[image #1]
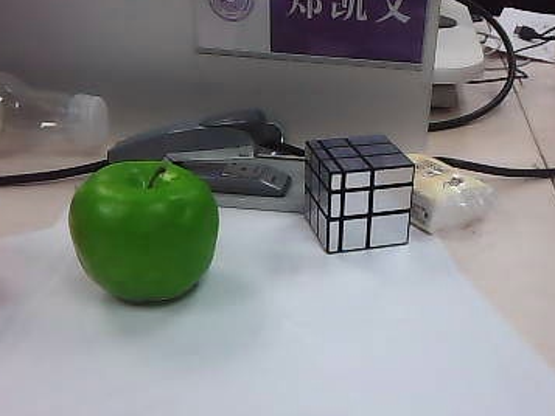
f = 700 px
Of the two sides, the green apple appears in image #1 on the left.
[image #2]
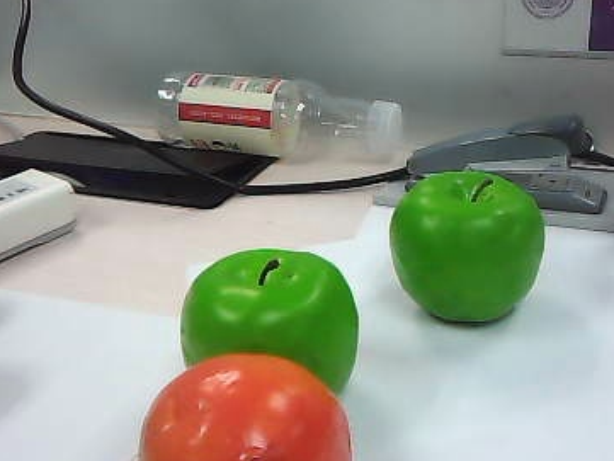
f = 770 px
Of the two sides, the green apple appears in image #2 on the right.
